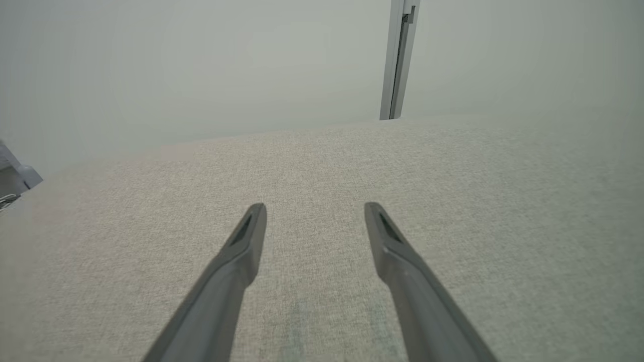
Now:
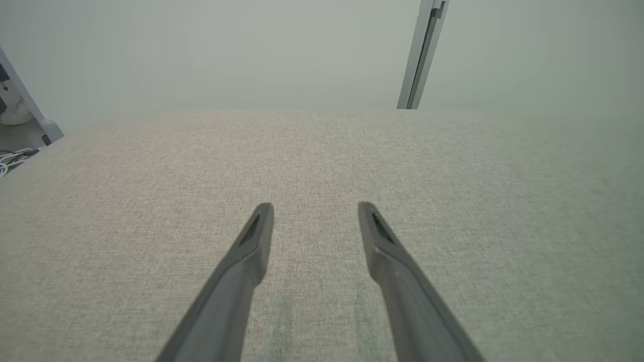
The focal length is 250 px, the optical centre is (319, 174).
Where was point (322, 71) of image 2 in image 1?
[300, 88]
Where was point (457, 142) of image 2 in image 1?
[442, 153]
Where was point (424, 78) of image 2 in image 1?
[405, 85]
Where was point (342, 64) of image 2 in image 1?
[319, 80]
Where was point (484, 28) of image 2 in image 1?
[458, 29]
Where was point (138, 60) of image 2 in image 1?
[109, 97]
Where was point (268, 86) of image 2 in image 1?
[247, 110]
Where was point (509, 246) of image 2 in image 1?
[510, 273]
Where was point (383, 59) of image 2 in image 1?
[360, 70]
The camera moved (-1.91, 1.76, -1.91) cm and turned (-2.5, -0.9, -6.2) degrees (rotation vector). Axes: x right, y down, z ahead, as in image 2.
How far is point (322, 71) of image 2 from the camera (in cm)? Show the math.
In image 1: (300, 88)
Lens distortion: small
Without the rotation = (300, 88) rotated by (2.5, 0.9, 6.2) degrees = (314, 74)
Disparity in x = 314 − 322 = -8 px, too small to triangulate
Depth by eye ≈ 57.0 cm
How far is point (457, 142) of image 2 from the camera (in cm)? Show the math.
In image 1: (442, 153)
Lens distortion: small
Without the rotation = (442, 153) rotated by (2.5, 0.9, 6.2) degrees = (450, 156)
Disparity in y = 156 − 142 = 14 px
Pixels from centre = 156 − 174 = -18 px
Depth = (focal length × move down − pixels from centre × move ahead) ÷ disparity = (250 × 1.76 − (-18) × (-1.91)) ÷ 14 = (440 − 34.38) ÷ 14 = 405.62 ÷ 14 = 29.0 cm
